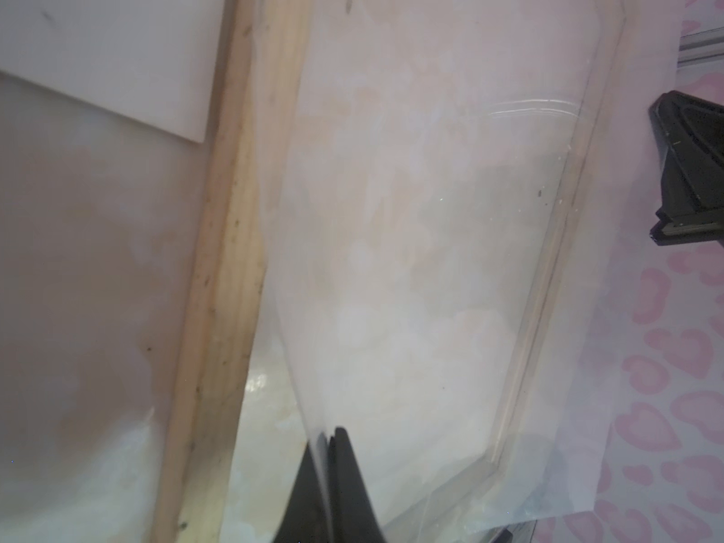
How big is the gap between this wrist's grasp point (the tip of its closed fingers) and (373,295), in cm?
7.3

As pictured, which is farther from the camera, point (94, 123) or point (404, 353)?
point (404, 353)

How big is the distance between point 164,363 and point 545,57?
287 mm

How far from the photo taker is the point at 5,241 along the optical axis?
0.191 ft

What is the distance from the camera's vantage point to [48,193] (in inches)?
2.43

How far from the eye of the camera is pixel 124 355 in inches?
3.14

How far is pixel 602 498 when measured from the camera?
606mm

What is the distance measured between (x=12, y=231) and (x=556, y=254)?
39.6 centimetres

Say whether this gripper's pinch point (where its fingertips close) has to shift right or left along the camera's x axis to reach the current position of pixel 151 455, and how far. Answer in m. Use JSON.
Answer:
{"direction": "left", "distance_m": 0.056}

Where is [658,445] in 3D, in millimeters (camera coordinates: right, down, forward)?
(484, 269, 569)

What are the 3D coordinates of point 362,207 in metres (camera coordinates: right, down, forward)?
(-0.001, -0.026, 0.134)

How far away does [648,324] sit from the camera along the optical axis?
1.927 feet

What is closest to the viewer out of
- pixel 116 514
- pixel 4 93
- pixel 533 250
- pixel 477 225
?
pixel 4 93

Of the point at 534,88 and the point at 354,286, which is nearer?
the point at 354,286

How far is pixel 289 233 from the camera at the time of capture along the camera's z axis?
0.110 meters

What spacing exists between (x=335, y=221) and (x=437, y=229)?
7.7 centimetres

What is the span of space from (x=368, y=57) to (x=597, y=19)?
283 mm

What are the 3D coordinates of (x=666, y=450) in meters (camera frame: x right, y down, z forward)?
(0.491, 0.273, 0.564)

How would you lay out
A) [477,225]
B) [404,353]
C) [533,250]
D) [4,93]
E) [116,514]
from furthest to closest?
[533,250] → [477,225] → [404,353] → [116,514] → [4,93]

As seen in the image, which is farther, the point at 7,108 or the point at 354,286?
the point at 354,286

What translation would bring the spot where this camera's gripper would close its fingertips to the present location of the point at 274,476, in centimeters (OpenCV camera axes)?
(-2.7, 3.4, 3.8)

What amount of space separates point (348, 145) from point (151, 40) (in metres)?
0.070

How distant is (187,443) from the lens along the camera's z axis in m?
0.083

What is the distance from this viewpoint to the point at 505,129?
8.29 inches

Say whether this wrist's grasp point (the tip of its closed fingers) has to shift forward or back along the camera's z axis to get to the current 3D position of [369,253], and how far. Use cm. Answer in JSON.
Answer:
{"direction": "forward", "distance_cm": 5.0}

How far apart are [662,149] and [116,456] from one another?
1.200ft

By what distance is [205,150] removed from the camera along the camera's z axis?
0.084m
